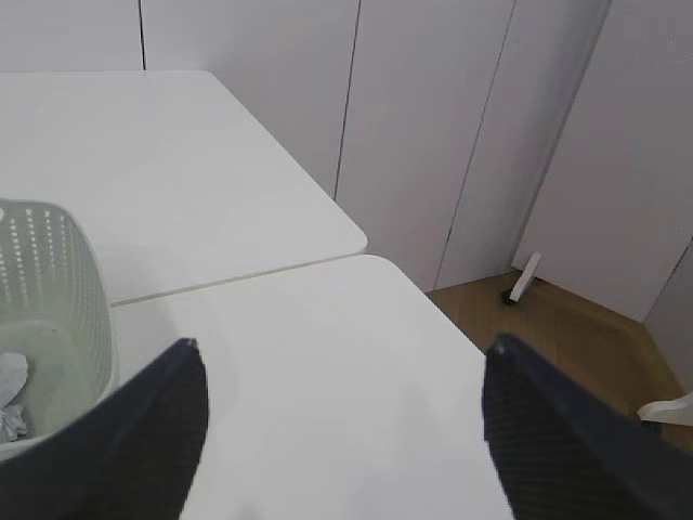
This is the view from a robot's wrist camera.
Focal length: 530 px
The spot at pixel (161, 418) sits 3.6 inches from the camera.
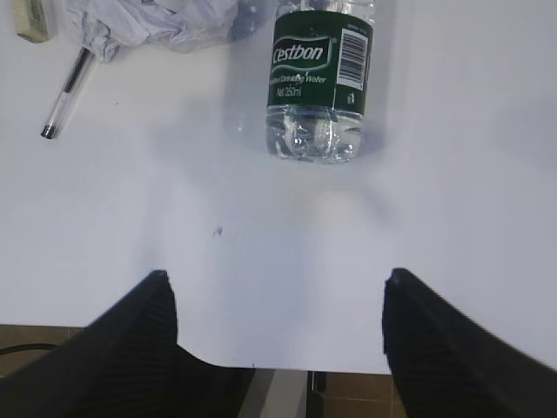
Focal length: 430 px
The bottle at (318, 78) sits 9.6 inches from the camera.
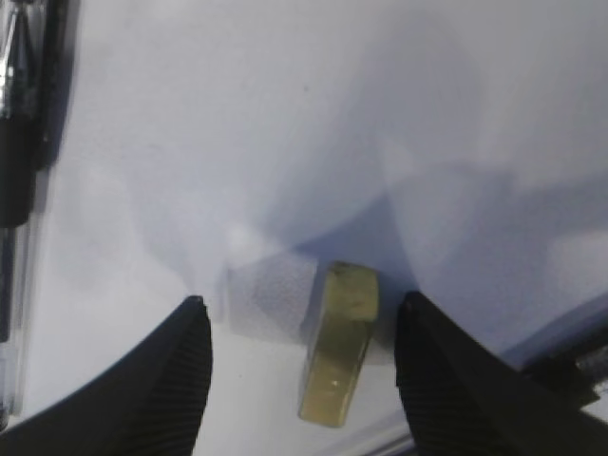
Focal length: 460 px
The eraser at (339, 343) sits 4.0 inches from the camera.
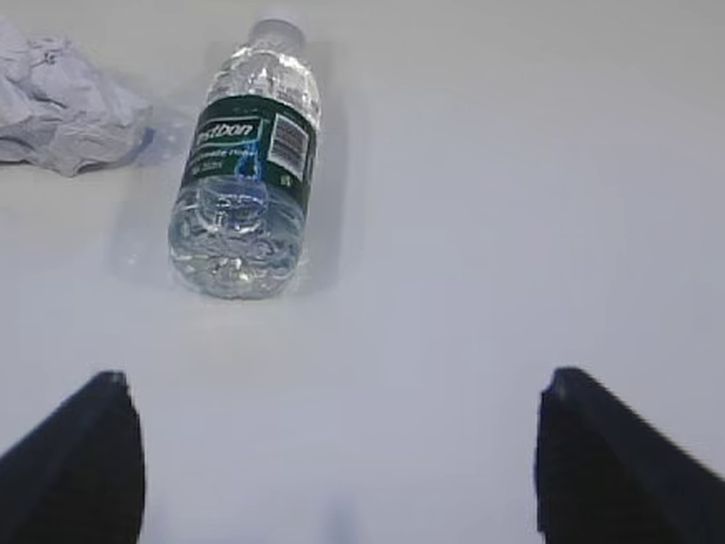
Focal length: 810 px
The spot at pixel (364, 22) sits 20.6 inches from the camera.
